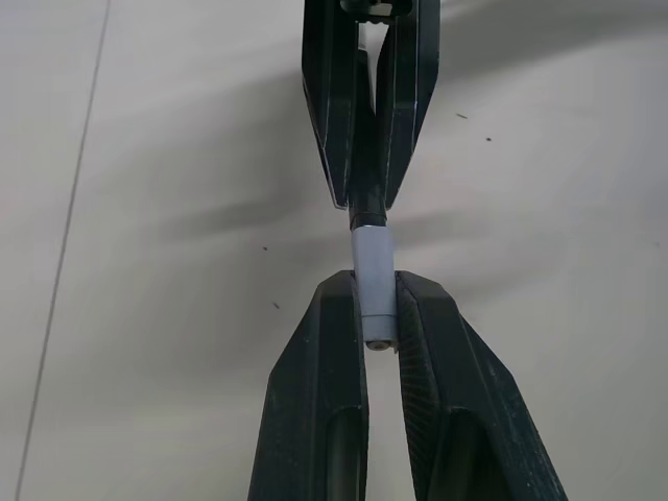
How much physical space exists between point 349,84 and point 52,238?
0.633 ft

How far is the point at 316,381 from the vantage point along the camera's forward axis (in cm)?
6.3

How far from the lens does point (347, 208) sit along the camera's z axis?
11.3 centimetres

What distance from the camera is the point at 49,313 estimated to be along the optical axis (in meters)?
0.195

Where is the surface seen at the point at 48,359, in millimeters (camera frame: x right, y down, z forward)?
(-129, 49, 184)

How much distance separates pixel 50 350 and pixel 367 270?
17.0 centimetres

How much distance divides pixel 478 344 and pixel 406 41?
0.080m

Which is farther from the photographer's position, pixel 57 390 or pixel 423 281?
pixel 57 390

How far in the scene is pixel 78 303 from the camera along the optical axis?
195mm

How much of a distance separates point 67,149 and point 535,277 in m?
0.267

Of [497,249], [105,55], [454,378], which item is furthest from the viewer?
[105,55]

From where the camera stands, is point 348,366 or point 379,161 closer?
point 348,366

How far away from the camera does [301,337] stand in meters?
0.074

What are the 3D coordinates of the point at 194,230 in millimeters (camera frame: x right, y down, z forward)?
(-68, -11, 202)

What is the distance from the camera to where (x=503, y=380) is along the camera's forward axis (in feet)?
0.214

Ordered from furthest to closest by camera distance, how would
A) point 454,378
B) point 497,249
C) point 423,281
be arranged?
1. point 497,249
2. point 423,281
3. point 454,378

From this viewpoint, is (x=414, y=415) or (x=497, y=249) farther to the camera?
(x=497, y=249)

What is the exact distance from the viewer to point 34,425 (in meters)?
0.171

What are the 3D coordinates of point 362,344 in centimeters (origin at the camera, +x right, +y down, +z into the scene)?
(0.5, 1.6, 7.1)

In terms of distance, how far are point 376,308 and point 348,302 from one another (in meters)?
0.014

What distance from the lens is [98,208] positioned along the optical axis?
220mm

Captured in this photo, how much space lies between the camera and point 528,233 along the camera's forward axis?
0.176 metres

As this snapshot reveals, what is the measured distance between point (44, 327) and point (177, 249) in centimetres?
7.2
